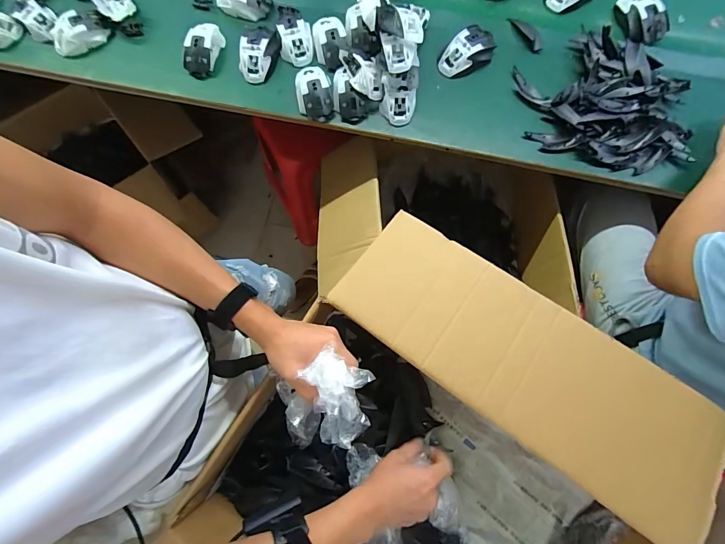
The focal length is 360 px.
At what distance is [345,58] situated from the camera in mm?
659

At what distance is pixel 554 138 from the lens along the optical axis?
66.8 centimetres

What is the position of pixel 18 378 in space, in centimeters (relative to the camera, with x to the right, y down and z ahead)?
(-22.3, 6.9, 23.1)

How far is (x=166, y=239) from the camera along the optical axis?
1.259ft

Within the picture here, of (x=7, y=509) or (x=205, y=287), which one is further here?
(x=205, y=287)

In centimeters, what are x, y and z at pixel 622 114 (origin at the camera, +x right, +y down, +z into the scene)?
(47.3, -28.7, 64.7)

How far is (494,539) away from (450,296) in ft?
1.184

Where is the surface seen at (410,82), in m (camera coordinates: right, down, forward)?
(0.086, -0.342, 0.643)

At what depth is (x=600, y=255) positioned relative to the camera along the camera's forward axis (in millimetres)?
733

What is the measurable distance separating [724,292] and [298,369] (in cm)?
53.2

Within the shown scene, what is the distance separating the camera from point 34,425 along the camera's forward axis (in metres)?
0.230

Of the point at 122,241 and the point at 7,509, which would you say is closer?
the point at 7,509

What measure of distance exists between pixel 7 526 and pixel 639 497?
0.529 meters

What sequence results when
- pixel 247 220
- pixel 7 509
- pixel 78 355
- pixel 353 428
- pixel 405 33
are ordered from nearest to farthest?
pixel 7 509 → pixel 78 355 → pixel 353 428 → pixel 405 33 → pixel 247 220

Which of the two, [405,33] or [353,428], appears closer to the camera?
[353,428]

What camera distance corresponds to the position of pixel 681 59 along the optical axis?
2.340 ft

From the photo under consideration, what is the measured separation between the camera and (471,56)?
0.677 m

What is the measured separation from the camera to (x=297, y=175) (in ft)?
3.485

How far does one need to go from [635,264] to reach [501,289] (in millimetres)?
411

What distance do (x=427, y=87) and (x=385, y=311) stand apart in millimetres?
498

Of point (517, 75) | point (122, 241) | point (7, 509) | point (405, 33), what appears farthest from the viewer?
point (517, 75)

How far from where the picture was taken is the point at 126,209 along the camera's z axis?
0.370 metres

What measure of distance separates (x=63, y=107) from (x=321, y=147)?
0.923 metres
